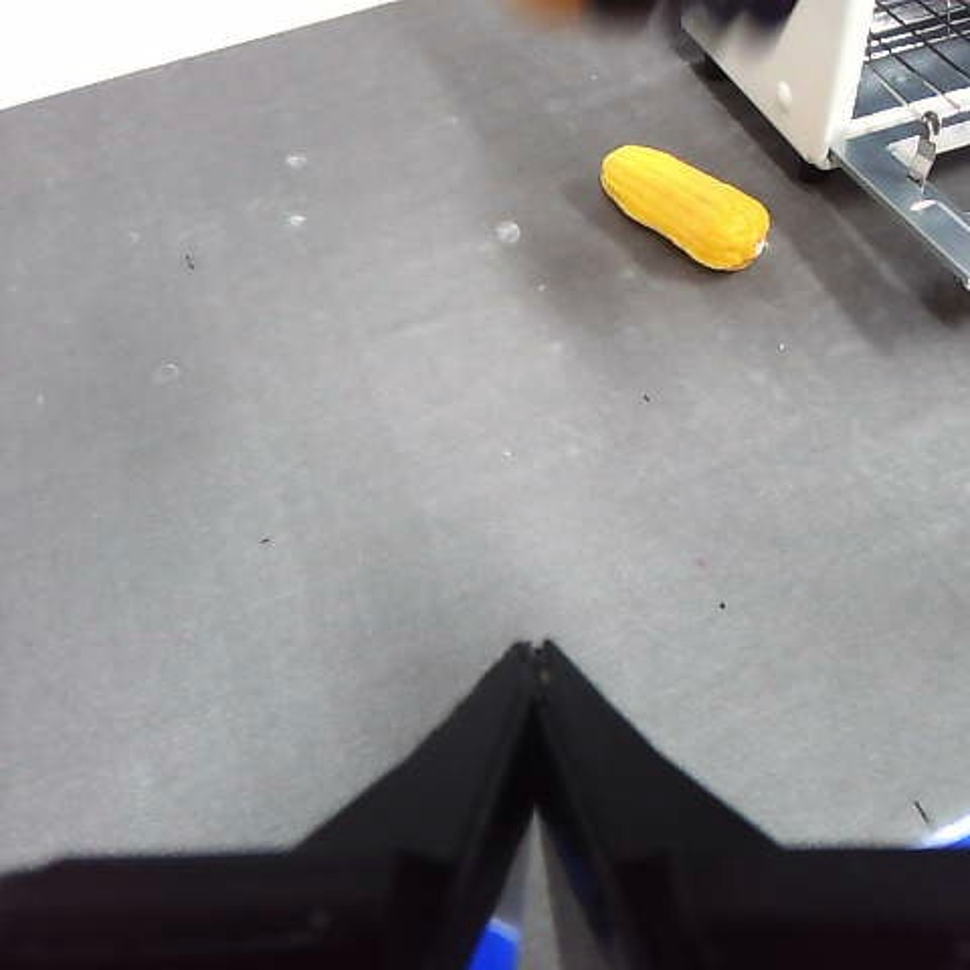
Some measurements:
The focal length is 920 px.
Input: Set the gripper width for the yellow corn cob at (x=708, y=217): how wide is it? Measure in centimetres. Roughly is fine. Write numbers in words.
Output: Four centimetres.
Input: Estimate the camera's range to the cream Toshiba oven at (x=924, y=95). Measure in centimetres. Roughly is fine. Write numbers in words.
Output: Fifty-nine centimetres.
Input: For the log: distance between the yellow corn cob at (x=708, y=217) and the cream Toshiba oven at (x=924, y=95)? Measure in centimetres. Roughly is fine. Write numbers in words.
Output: Nineteen centimetres.
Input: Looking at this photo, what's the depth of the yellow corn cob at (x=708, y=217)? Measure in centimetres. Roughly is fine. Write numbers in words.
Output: Fifty-four centimetres.
